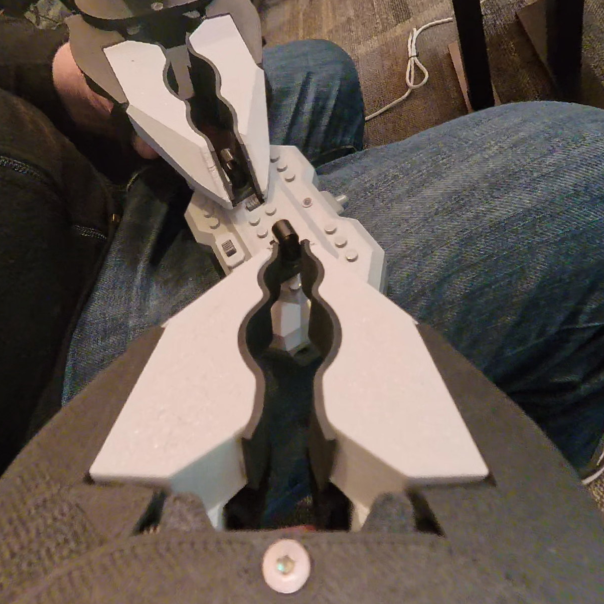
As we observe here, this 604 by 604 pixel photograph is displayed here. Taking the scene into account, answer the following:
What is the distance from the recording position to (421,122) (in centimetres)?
114.4

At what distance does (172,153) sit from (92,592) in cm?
16.1

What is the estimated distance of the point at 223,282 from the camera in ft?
0.358

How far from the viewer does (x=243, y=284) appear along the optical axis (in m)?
0.108

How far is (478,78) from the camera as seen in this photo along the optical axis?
96.2cm

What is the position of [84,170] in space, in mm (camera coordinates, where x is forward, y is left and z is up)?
(265, 147, 89)

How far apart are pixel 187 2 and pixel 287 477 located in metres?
0.238

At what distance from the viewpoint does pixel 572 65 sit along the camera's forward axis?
93.5cm

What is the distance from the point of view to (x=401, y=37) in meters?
1.366

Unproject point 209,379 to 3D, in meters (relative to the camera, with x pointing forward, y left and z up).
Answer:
(0.080, 0.019, -0.015)

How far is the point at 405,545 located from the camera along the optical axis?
5.3cm

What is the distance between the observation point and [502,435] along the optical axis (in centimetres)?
7.2

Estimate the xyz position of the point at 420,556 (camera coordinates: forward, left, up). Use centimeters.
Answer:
(5.2, -1.5, -3.2)

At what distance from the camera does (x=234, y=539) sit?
53 mm
